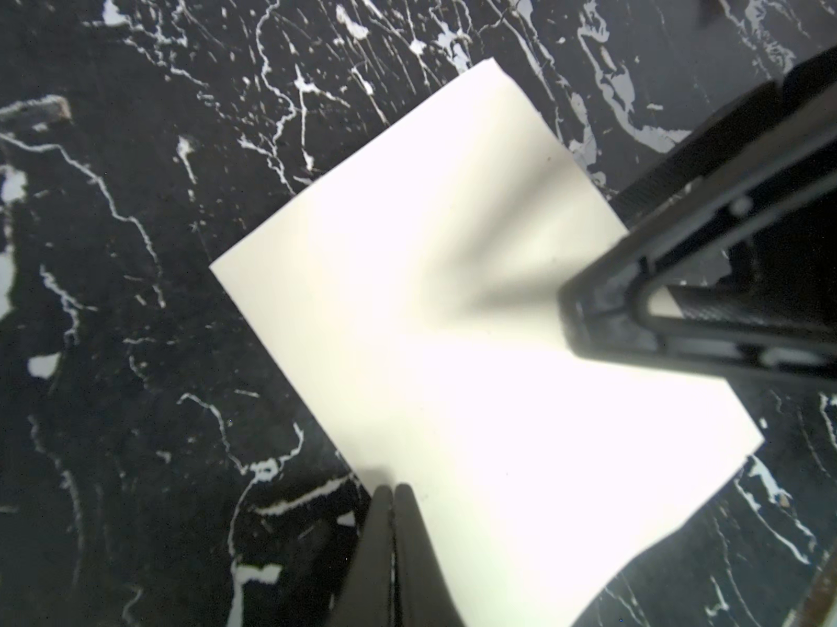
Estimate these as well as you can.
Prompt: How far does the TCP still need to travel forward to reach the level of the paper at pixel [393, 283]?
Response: Roughly 3.8 centimeters ahead of the tips.

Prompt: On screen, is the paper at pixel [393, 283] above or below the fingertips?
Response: In the camera image, the paper at pixel [393, 283] is above the fingertips.

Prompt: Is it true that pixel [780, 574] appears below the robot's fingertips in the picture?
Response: Yes.

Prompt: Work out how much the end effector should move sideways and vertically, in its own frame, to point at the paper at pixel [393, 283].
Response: Move the gripper 0.1 centimeters left and 4.4 centimeters up.

